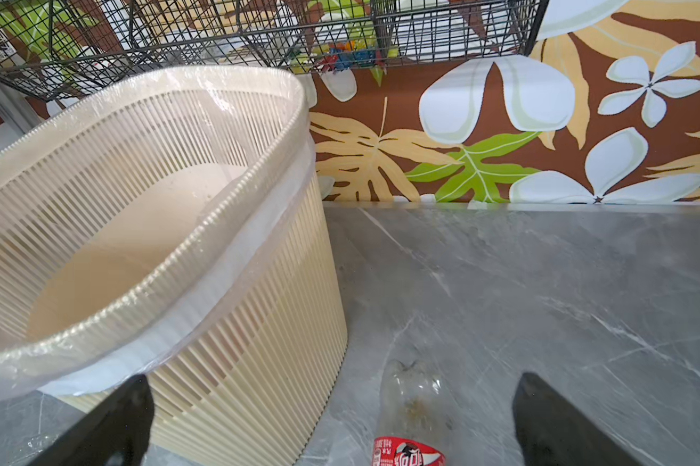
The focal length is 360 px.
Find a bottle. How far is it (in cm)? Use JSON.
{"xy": [409, 458], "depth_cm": 28.9}
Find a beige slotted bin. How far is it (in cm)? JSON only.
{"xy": [43, 283], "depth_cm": 31.8}
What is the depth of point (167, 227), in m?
0.39
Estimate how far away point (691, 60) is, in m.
0.38
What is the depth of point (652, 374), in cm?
34.5
